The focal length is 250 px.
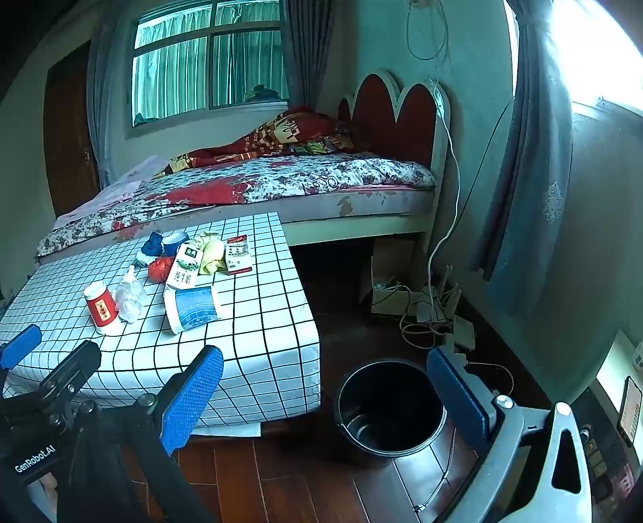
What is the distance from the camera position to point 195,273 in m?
0.41

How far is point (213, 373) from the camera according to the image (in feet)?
0.33

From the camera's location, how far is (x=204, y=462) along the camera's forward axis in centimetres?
48.1

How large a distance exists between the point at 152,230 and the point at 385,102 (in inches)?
53.32

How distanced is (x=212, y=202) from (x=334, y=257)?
77.6cm

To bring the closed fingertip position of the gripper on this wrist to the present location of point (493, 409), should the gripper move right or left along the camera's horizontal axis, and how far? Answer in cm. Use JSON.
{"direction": "right", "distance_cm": 5.7}

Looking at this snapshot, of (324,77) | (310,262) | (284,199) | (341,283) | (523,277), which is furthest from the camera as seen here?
(324,77)

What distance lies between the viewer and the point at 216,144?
1769mm

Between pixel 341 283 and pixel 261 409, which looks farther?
pixel 341 283

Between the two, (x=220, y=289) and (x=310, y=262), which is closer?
(x=220, y=289)

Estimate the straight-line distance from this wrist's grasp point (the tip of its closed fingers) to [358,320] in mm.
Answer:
868

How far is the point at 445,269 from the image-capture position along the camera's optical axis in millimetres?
1056

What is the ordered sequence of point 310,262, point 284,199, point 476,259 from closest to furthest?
point 476,259, point 284,199, point 310,262

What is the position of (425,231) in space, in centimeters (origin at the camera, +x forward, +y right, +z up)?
(108.2, 48.0, 21.5)

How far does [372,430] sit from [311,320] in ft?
1.46

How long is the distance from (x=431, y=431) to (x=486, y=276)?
0.52 meters

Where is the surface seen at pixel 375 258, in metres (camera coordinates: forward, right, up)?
(1.143, 0.243, 0.088)

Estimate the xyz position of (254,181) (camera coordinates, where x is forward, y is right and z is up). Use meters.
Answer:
(0.801, -0.242, 0.336)

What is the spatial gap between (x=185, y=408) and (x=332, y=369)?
2.490ft

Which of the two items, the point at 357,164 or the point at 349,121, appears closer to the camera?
the point at 357,164

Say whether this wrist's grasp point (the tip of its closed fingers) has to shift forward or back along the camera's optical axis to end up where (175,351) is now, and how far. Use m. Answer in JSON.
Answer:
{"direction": "forward", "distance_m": 0.178}

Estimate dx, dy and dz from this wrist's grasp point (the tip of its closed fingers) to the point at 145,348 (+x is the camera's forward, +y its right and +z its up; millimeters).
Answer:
(176, -283, -76)

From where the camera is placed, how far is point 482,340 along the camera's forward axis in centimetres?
83.1

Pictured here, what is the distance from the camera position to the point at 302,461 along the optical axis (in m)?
0.52

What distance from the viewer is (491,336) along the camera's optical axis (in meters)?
0.79

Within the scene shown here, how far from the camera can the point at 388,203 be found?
93.6cm

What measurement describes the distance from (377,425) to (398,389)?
0.14 m
